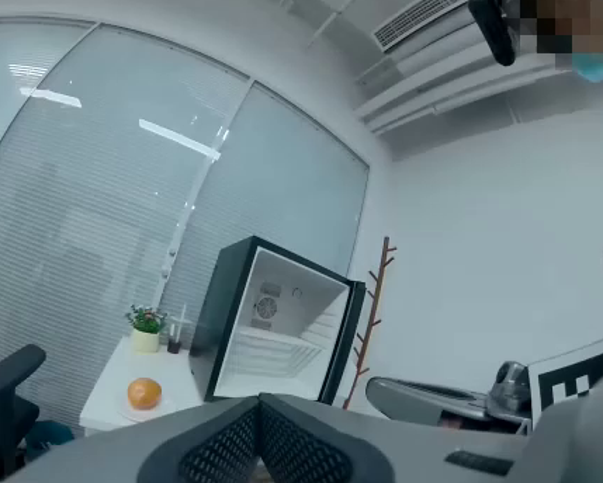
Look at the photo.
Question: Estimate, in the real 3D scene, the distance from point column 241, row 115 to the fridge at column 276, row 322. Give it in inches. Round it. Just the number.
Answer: 45

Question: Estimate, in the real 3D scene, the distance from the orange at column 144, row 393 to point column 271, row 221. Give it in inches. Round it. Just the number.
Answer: 39

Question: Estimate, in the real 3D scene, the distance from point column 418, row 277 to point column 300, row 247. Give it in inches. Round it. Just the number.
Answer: 30

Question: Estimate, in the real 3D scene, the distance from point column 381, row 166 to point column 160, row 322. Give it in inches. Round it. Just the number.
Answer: 78

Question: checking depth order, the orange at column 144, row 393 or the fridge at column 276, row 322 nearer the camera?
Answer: orange

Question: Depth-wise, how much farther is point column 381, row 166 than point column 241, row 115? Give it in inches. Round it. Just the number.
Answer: 28

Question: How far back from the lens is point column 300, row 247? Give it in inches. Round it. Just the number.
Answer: 50

